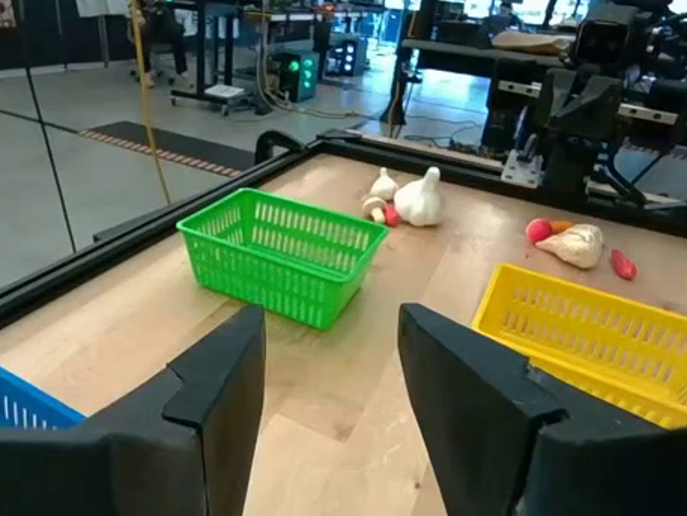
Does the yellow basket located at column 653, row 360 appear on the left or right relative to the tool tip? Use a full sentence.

Relative to my fingers, the yellow basket located at column 653, row 360 is on my right.

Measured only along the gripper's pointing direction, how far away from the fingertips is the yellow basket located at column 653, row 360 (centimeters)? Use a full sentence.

Looking down the gripper's axis, the fingertips are behind the yellow basket located at column 653, row 360 by 20.5 cm.

